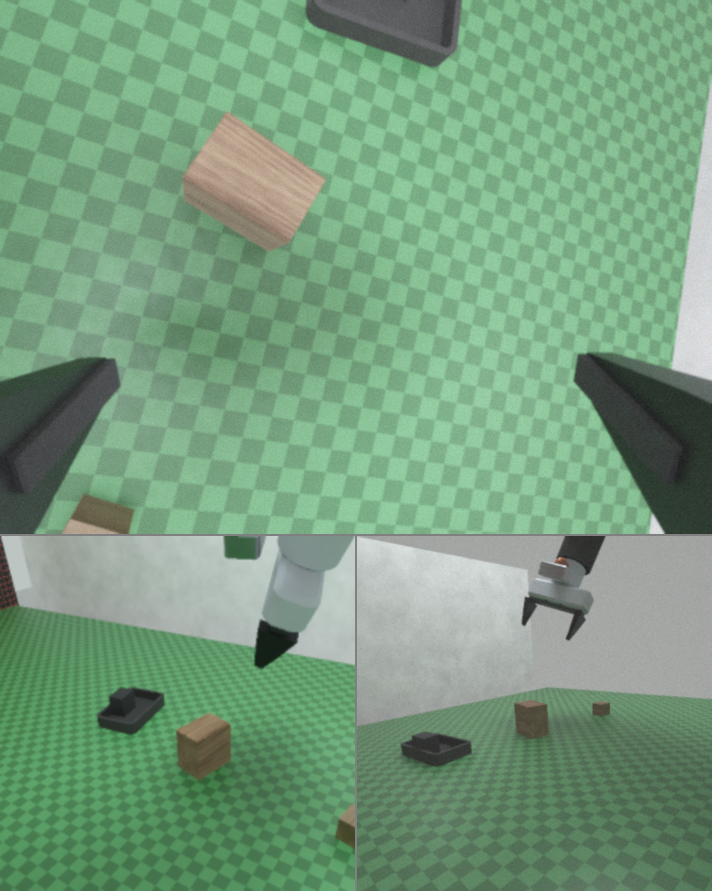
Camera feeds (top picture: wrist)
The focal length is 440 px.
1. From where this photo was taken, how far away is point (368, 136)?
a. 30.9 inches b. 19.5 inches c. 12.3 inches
c. 12.3 inches
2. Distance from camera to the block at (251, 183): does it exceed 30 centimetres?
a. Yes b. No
b. No
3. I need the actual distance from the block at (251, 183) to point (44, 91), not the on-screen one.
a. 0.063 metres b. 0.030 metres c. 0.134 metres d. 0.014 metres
c. 0.134 metres
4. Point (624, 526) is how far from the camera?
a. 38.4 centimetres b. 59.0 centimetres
a. 38.4 centimetres
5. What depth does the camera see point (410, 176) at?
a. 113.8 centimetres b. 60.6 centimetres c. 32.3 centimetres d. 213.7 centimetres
c. 32.3 centimetres
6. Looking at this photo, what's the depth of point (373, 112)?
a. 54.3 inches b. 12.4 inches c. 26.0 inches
b. 12.4 inches
